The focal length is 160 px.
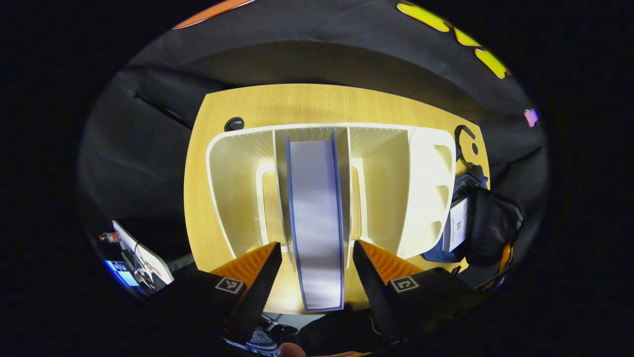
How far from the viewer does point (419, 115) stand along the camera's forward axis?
1.178 feet

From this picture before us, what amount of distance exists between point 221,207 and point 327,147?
15.2 centimetres

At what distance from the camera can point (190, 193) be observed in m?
0.29

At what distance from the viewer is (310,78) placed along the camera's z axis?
1.028 ft

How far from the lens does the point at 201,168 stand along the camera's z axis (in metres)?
0.29

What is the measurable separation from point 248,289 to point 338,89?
44.3 centimetres

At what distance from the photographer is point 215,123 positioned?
0.30m

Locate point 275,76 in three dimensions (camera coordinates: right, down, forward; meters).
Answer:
(-0.099, -0.286, 0.295)

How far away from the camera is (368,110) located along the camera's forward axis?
13.37 inches

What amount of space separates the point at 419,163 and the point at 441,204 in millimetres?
90

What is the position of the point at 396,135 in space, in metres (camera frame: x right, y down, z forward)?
(0.100, -0.063, 0.172)

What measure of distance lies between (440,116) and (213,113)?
0.69 meters

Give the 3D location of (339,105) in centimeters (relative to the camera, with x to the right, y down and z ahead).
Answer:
(5.4, -20.2, 33.3)

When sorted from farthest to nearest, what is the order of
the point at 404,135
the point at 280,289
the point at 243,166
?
1. the point at 280,289
2. the point at 243,166
3. the point at 404,135

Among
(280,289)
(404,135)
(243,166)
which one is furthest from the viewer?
(280,289)

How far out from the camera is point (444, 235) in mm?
318

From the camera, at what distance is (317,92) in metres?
0.33

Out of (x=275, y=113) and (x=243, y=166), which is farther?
(x=275, y=113)

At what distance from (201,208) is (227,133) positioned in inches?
10.30

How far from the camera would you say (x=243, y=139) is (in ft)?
0.51

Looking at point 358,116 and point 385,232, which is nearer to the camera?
point 385,232

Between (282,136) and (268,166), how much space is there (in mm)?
160

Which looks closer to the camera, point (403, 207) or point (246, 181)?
point (403, 207)
